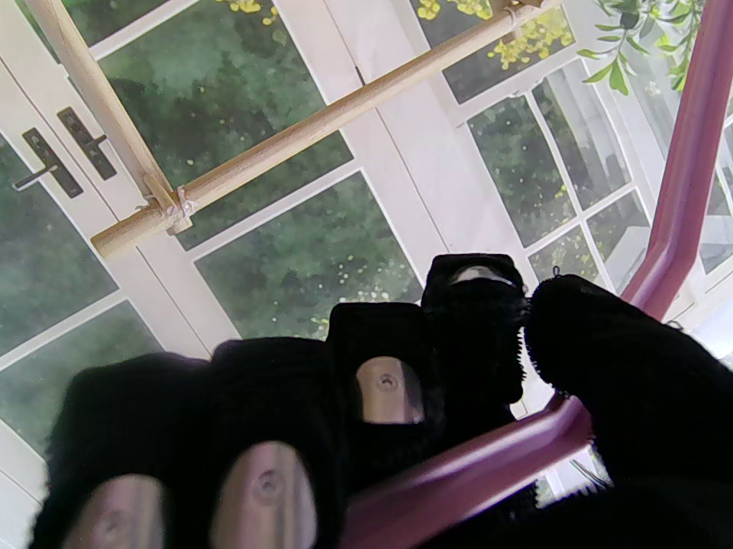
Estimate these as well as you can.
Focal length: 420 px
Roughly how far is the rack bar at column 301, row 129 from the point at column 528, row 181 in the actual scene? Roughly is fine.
~37 cm.
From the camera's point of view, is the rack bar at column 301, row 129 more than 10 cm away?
Yes.
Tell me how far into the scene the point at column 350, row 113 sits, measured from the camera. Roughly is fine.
~27 cm.
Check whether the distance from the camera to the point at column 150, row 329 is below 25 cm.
No.
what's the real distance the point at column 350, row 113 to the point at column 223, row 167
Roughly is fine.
~9 cm.
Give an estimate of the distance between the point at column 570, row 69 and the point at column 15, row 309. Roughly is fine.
~71 cm.
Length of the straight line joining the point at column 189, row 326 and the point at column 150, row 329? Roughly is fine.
~4 cm.
